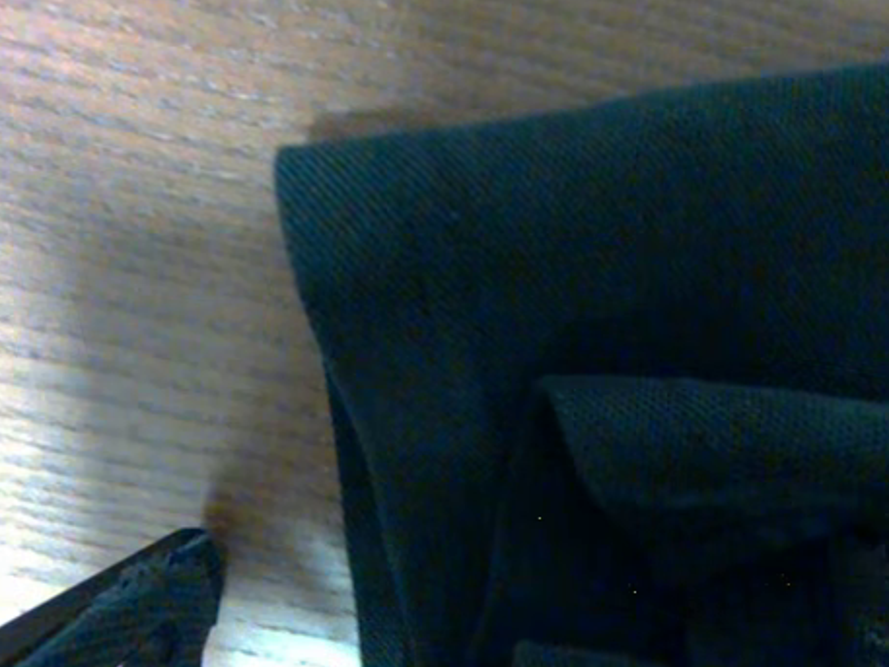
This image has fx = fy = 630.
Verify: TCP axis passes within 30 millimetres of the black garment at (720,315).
no
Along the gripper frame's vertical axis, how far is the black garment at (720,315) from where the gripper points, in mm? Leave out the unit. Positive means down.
-34
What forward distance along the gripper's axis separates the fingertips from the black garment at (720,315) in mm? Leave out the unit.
14
